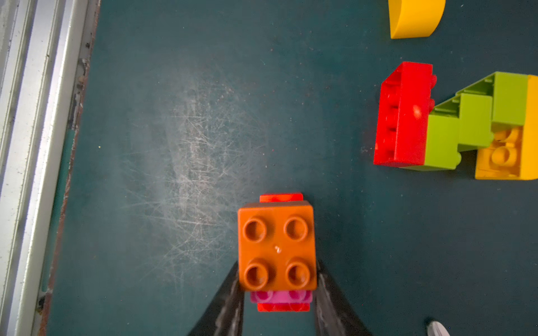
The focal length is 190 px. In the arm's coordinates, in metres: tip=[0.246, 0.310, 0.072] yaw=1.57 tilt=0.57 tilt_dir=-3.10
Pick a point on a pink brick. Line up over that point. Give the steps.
Pink brick: at (280, 296)
Going straight down, the gripper lands at: (274, 272)
Gap right in the image ~ 0.003 m
Gap up in the image ~ -0.007 m
Image right, in the arm's axes = (cos(yaw), sin(yaw)) = (cos(1.57), sin(1.57)) = (0.001, 1.000)
Image up, in the arm's axes = (-sin(yaw), cos(yaw)) = (-1.000, 0.001)
Move = gap right * image right + gap up * image up = 0.003 * (0.001, 1.000) + (-0.007) * (-1.000, 0.001) = (0.007, 0.003) m
New position = tip + move = (0.246, 0.310) + (0.007, 0.003) = (0.253, 0.313) m
Distance to move = sqrt(0.007**2 + 0.003**2) = 0.008 m
Lined up before moving (within 0.02 m)? 0.008 < 0.02, so yes
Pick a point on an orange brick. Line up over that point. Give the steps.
Orange brick: at (277, 247)
Going straight down, the gripper lands at: (274, 272)
Gap right in the image ~ 0.002 m
Gap up in the image ~ 0.017 m
Image right, in the arm's axes = (cos(yaw), sin(yaw)) = (cos(1.57), sin(1.57)) = (0.001, 1.000)
Image up, in the arm's axes = (-sin(yaw), cos(yaw)) = (-1.000, 0.001)
Move = gap right * image right + gap up * image up = 0.002 * (0.001, 1.000) + 0.017 * (-1.000, 0.001) = (-0.017, 0.002) m
New position = tip + move = (0.246, 0.310) + (-0.017, 0.002) = (0.229, 0.312) m
Distance to move = sqrt((-0.017)**2 + 0.002**2) = 0.017 m
Lined up before moving (within 0.02 m)? 0.017 < 0.02, so yes
